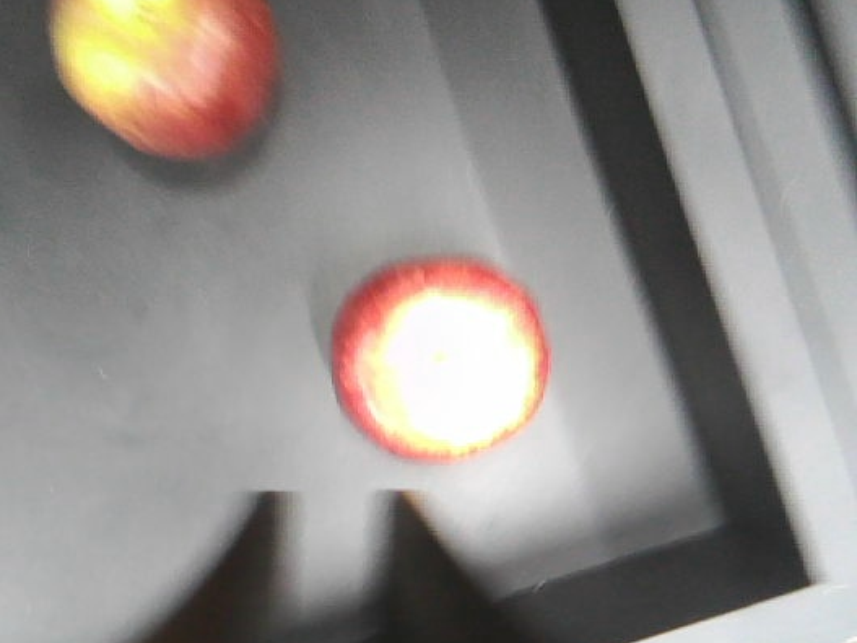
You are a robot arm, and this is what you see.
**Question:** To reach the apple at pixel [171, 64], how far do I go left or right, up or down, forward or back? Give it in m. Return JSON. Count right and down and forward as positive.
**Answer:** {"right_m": -0.054, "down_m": -0.063, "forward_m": 0.184}

